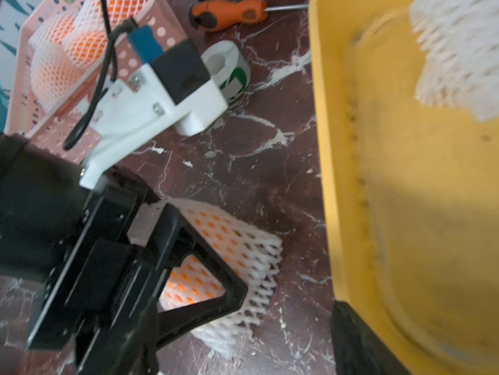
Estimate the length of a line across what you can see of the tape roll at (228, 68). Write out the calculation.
Actual span ≈ 5.6 cm
Edges: (213, 44), (243, 91)
Span in pixels = √((243 - 213)² + (91 - 44)²) = 56 px
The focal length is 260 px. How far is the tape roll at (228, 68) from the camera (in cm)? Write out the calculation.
Distance from the camera = focal length × actual span / span in pixels = 260 × 5.6 / 56 = 26.0 cm
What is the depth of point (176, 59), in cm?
14.2
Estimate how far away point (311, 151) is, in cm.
20.8
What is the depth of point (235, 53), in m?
0.250
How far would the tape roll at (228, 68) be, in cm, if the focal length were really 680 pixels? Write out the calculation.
Distance from the camera = focal length × actual span / span in pixels = 680 × 5.6 / 56 = 68.0 cm
